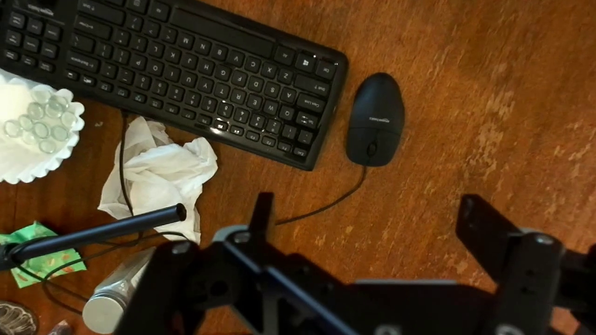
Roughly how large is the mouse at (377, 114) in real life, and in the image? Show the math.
Actual size ≈ 10.4 cm
Opposite edges: (368, 165), (386, 73)
Size in the image = √((386 − 368)² + (165 − 73)²) = 94 px
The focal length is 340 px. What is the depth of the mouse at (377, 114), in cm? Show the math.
Depth = focal length × actual size ÷ size in the image = 340 × 10.4 ÷ 94 = 37.6 cm
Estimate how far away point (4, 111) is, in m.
0.40
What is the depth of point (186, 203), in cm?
40.4
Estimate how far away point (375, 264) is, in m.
0.45
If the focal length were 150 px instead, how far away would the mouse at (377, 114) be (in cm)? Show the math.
Depth = focal length × actual size ÷ size in the image = 150 × 10.4 ÷ 94 = 16.6 cm
